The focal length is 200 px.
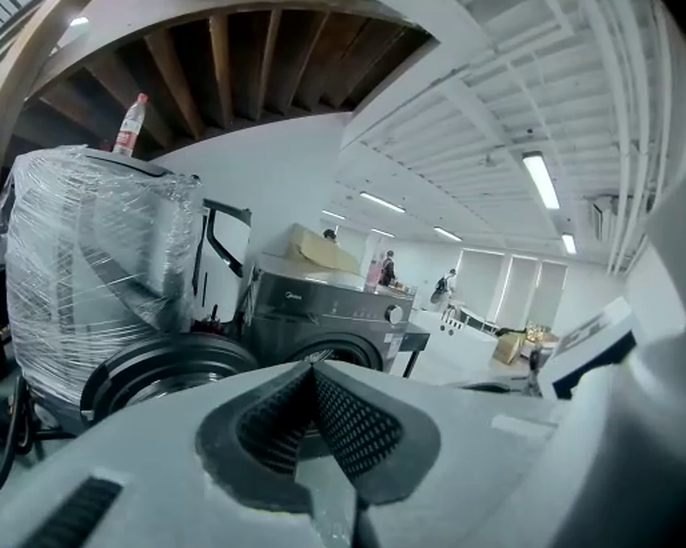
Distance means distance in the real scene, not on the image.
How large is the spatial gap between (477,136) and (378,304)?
2413 millimetres

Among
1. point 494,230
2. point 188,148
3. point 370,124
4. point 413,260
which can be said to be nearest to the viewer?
point 188,148

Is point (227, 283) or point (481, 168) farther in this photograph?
point (481, 168)

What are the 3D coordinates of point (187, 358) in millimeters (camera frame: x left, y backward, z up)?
(318, -331, -184)

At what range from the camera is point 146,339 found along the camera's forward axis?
0.284m

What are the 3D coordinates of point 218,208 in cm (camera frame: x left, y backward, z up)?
(81.1, -112.2, 43.0)

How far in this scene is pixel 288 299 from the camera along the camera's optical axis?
0.568m

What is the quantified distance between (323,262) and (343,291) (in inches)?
31.11

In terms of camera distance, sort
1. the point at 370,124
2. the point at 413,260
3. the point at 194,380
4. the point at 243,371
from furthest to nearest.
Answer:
1. the point at 413,260
2. the point at 370,124
3. the point at 243,371
4. the point at 194,380

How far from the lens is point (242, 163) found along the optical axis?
1.511m

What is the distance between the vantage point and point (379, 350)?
0.748 metres

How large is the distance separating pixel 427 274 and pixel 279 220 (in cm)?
593.2

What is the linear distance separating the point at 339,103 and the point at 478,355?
3.993 m

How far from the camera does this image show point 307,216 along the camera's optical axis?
198.3 cm

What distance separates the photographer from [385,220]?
19.021 feet

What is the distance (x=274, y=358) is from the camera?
582 millimetres

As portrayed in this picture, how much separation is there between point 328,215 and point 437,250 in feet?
12.308

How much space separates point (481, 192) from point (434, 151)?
1.336 meters

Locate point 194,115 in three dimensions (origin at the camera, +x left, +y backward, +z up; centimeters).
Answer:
(105.3, -97.4, 117.5)

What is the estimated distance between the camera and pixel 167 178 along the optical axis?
0.392 m

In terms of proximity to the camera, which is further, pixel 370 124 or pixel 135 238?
pixel 370 124

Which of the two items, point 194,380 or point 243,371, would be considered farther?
point 243,371

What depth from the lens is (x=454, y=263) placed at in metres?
6.097
